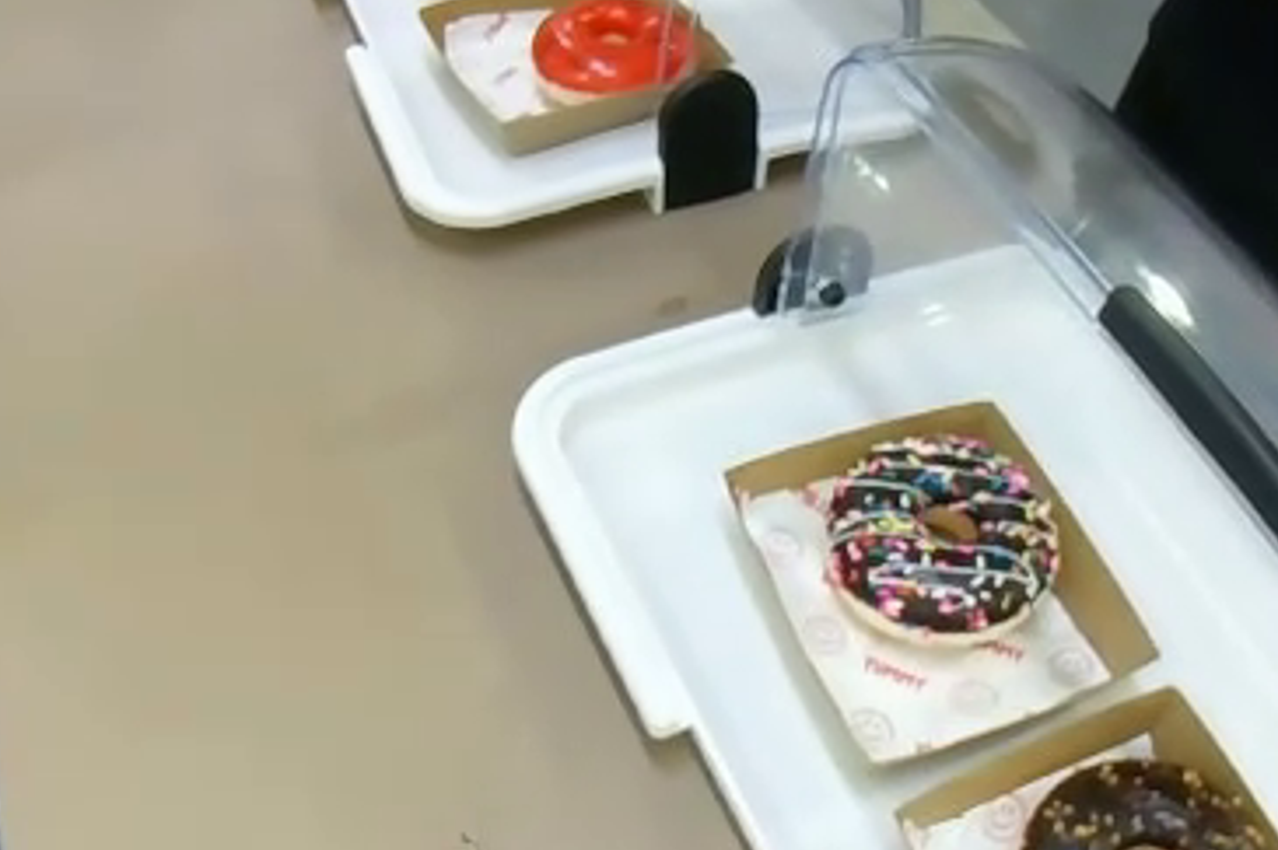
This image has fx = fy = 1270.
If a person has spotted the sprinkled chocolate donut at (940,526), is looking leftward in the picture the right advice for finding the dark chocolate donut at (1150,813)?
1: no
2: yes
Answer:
1
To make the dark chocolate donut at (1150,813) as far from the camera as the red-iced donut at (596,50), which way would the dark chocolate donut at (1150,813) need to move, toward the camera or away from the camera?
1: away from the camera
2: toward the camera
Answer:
1
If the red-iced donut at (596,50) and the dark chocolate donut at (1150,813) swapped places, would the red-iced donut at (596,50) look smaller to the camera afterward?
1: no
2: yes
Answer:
1
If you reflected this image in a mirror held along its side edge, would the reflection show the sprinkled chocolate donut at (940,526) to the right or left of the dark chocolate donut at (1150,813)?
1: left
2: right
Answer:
2
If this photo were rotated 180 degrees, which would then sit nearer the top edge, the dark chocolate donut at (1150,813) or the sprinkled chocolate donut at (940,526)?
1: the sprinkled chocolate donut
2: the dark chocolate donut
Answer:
2
